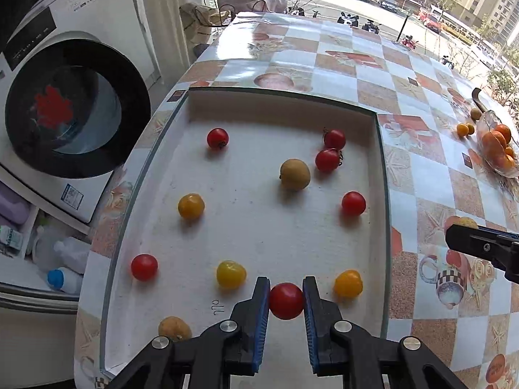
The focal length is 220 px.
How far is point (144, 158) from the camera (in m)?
0.205
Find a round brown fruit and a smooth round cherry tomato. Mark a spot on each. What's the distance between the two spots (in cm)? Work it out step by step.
Round brown fruit: at (295, 174), depth ≈ 18.0 cm
Smooth round cherry tomato: at (354, 202), depth ≈ 18.4 cm
Difference in the image plane ≈ 5.5 cm
Depth difference = 18.4 − 18.0 = 0.4 cm
Straight-line distance = √(difference in the image plane² + depth difference²) = √(5.5² + 0.4²) = 5.5 cm
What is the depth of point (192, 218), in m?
0.174
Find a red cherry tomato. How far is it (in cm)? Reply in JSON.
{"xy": [285, 299], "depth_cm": 10.8}
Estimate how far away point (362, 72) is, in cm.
28.7
